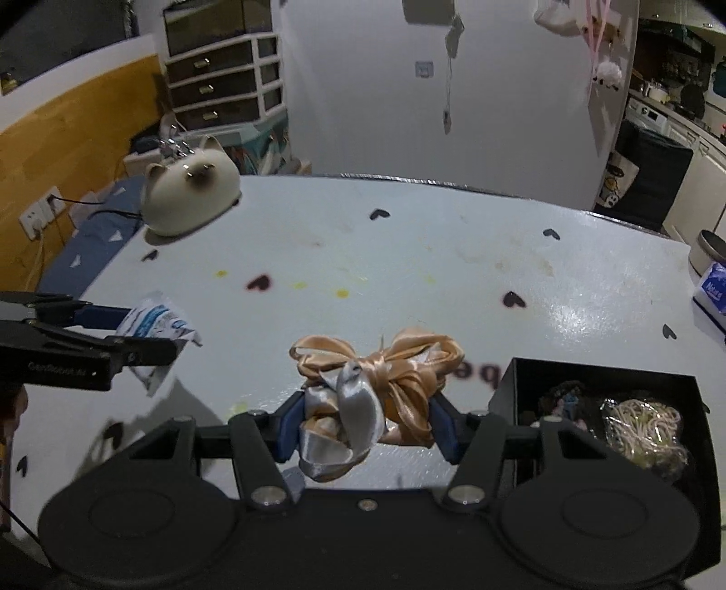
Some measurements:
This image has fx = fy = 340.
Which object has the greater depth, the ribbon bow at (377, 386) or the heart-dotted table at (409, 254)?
The heart-dotted table.

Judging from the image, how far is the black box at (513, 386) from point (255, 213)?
About 44.1cm.

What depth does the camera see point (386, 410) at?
About 13.0cm.

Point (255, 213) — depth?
About 48.6cm.

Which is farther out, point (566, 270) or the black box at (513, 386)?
Point (566, 270).

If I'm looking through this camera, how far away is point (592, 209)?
About 104.7cm.

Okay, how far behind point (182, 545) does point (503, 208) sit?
About 44.2cm.

